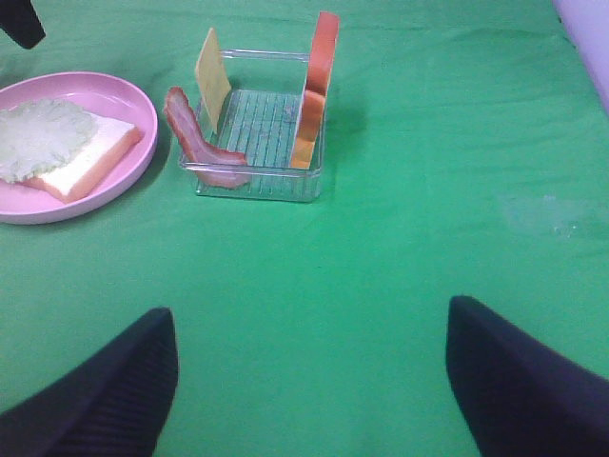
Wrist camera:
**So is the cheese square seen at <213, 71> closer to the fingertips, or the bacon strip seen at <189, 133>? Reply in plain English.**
Between the cheese square seen at <213, 71> and the bacon strip seen at <189, 133>, my fingertips are closest to the bacon strip.

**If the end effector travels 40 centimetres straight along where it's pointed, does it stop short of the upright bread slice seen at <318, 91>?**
no

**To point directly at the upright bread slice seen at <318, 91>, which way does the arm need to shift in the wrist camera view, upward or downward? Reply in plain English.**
In the wrist camera image, pointing straight at the upright bread slice seen at <318, 91> requires the gripper to move up.

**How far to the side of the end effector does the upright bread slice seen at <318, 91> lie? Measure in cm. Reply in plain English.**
Lining my fingers up with the upright bread slice seen at <318, 91> takes a sideways move of 1.9 centimetres right.

